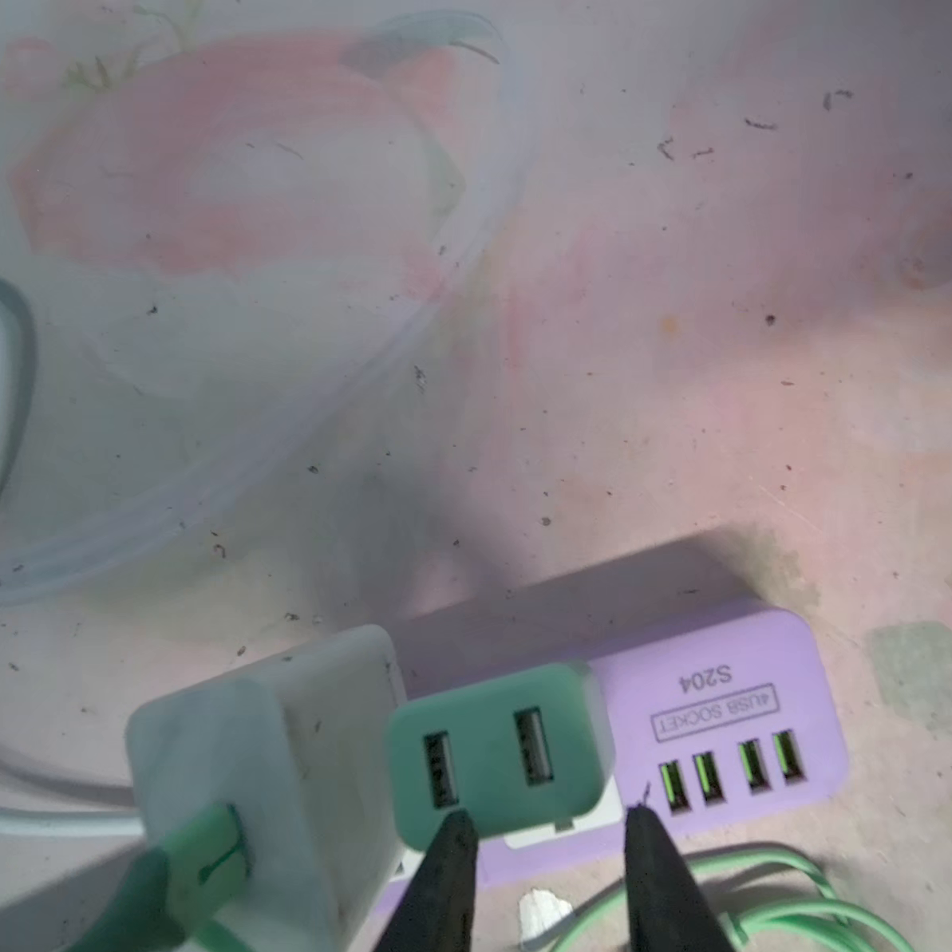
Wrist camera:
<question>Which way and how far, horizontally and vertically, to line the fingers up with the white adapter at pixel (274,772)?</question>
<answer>Left by 0.049 metres / up by 0.007 metres.</answer>
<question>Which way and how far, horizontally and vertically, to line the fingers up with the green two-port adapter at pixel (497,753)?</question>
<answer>Left by 0.010 metres / up by 0.001 metres.</answer>
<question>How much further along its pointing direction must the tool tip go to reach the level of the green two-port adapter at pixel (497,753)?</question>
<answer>0.012 metres.</answer>
